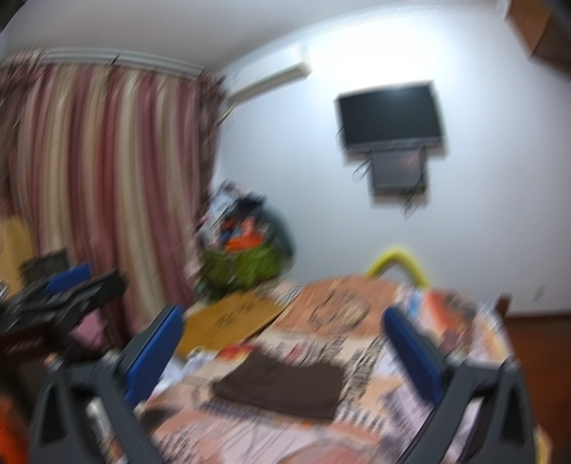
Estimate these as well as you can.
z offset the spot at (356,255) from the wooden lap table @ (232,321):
0.82m
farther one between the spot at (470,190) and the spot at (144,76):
the spot at (144,76)
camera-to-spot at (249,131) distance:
2.09m
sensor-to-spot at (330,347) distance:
0.61m
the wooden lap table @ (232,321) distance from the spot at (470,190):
1.60m
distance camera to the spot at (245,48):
1.76m
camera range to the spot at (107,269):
1.32m
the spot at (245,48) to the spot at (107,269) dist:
2.30m
